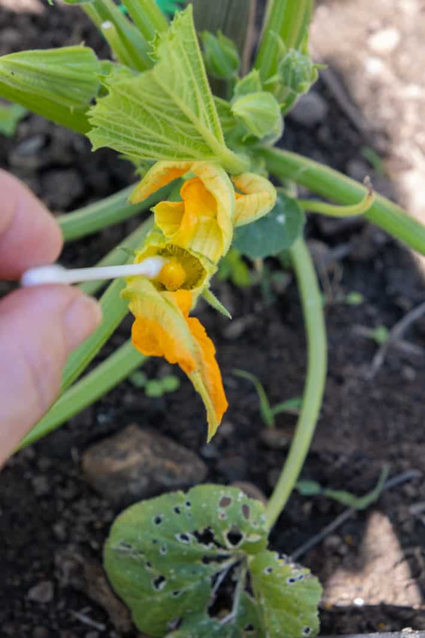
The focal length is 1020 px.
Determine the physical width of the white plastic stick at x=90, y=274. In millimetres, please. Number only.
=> 4
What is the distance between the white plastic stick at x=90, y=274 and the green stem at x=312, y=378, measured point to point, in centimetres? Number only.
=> 26.0
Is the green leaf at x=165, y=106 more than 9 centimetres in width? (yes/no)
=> No
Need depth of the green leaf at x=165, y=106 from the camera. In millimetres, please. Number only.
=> 424
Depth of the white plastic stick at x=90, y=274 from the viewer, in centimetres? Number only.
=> 39.4
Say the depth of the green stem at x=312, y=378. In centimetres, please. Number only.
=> 62.4
